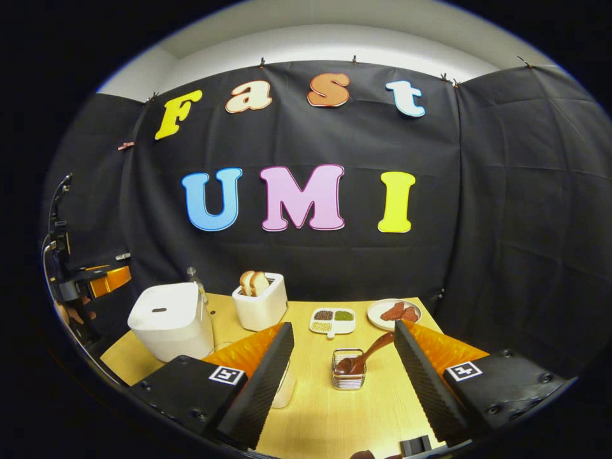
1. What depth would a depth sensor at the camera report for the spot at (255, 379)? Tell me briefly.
Looks like 67 millimetres.
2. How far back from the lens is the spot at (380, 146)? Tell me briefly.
The spot at (380, 146) sits about 818 millimetres away.
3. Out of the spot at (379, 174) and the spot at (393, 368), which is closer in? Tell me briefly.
Should be the spot at (393, 368).
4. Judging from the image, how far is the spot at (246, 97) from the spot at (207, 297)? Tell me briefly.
Roughly 1130 millimetres.
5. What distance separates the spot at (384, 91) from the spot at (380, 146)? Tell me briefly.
About 400 millimetres, straight-line.
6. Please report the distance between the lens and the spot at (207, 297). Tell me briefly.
866 millimetres.
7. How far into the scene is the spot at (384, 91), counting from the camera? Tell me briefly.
778 millimetres.
